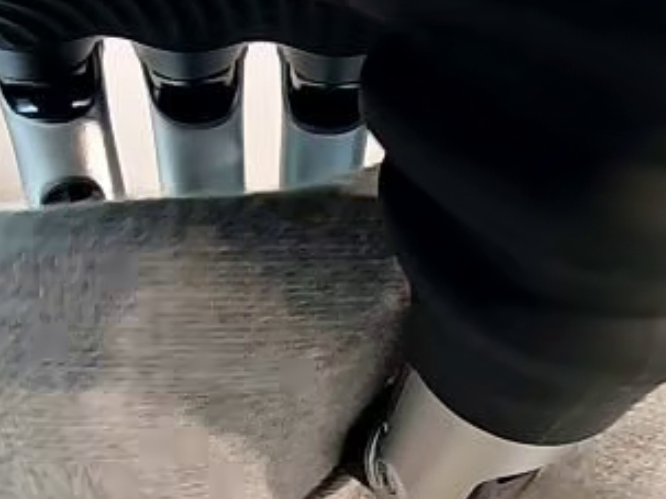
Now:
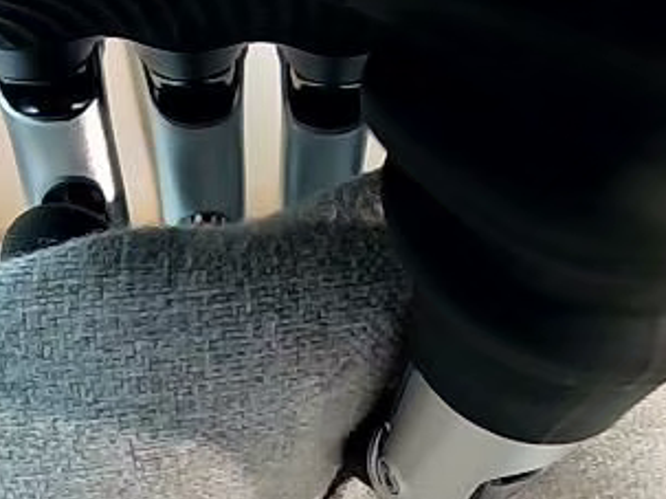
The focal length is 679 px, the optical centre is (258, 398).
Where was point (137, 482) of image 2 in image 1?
moved
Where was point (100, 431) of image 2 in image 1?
moved
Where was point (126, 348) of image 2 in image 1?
moved
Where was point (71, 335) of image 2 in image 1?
moved
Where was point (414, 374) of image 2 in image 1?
on the gripper
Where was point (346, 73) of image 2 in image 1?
on the gripper
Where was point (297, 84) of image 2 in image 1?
on the gripper
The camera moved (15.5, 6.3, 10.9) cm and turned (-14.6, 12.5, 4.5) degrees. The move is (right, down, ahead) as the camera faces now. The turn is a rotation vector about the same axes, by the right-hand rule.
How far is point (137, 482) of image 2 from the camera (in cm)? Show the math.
Same point in image 1: it moved, so can't triangulate
Depth by eye ≈ 7.7 cm
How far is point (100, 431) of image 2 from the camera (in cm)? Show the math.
Same point in image 1: it moved, so can't triangulate
Depth by eye ≈ 7.3 cm
